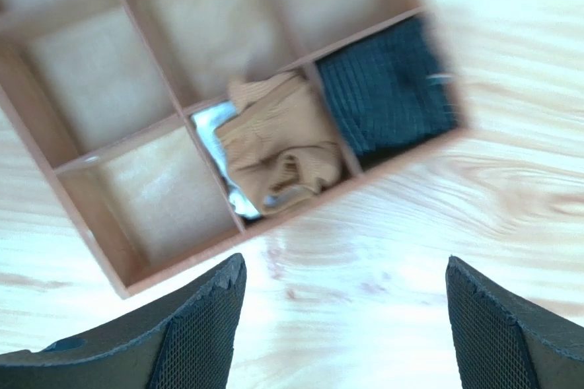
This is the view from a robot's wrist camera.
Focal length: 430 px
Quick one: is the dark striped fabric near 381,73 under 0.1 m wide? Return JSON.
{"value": true}

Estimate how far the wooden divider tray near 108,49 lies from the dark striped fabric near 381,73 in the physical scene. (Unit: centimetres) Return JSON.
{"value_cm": 18.5}

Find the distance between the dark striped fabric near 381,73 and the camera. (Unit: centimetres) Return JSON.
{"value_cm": 27.5}

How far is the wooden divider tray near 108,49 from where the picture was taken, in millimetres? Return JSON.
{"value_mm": 286}

